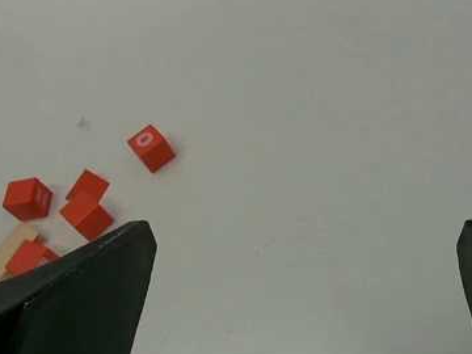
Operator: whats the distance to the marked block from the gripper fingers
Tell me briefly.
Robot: That's about 14.7 inches.
